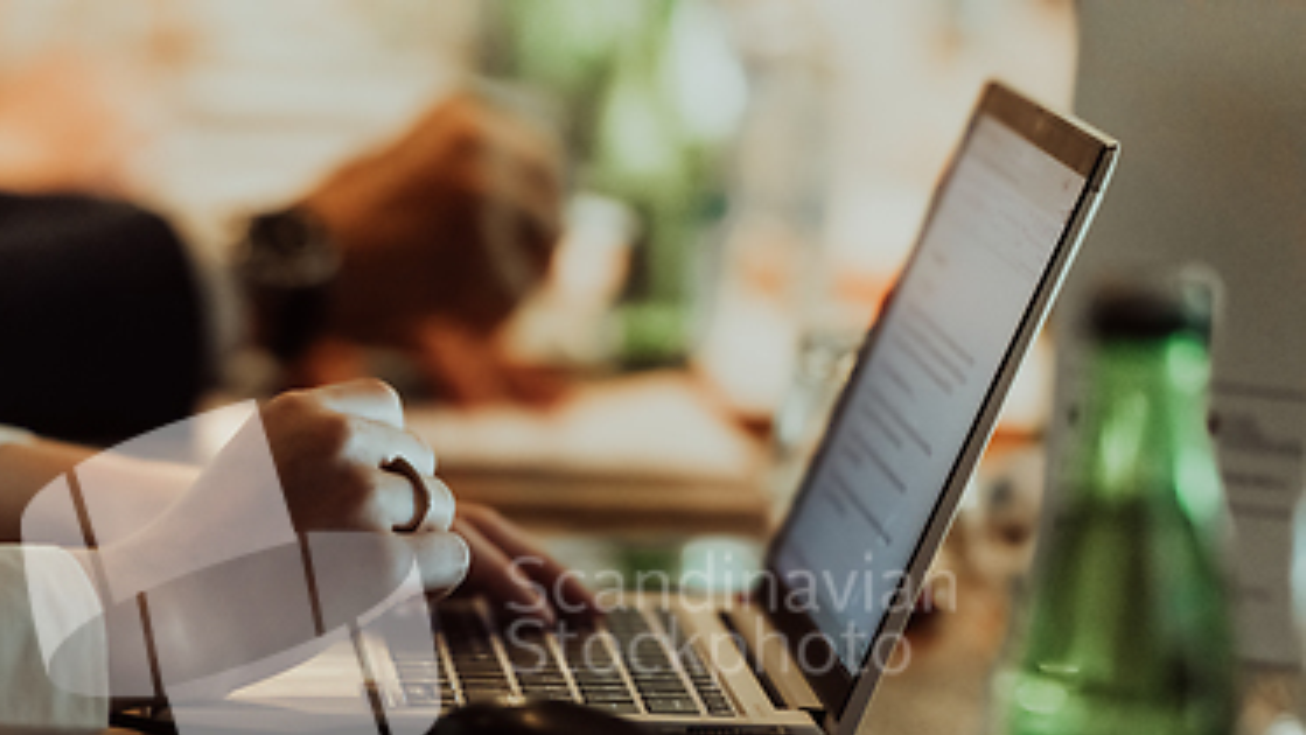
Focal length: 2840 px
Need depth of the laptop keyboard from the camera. 906 mm
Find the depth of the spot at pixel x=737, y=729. 839 mm
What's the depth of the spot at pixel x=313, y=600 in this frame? 825 mm
